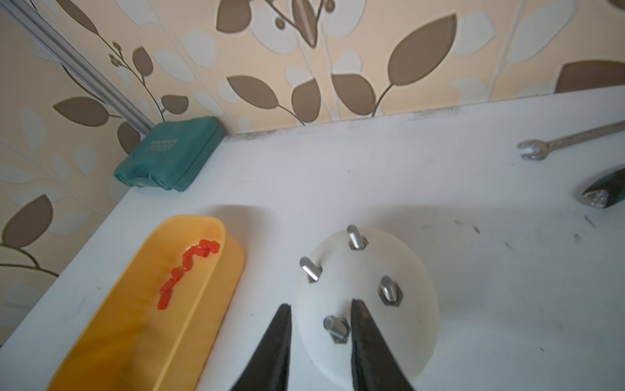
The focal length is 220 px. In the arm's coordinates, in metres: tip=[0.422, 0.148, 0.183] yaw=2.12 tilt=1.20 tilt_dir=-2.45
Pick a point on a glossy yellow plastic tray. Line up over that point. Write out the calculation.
Glossy yellow plastic tray: at (142, 348)
Where the gripper would land: (377, 359)
Gap right in the image ~ -0.335 m
Gap up in the image ~ 0.020 m
Image right, in the arm's axes = (cos(yaw), sin(yaw)) = (cos(2.12), sin(2.12)) = (-0.522, 0.853)
Image up, in the arm's axes = (-sin(yaw), cos(yaw)) = (-0.853, -0.522)
Move = gap right * image right + gap up * image up = -0.335 * (-0.522, 0.853) + 0.020 * (-0.853, -0.522) = (0.158, -0.296) m
New position = tip + move = (0.422, 0.148) + (0.158, -0.296) = (0.580, -0.148) m
Length of the move = sqrt(0.158**2 + (-0.296)**2) = 0.336 m
Lined up before moving (within 0.02 m)? 0.336 >= 0.02, so no
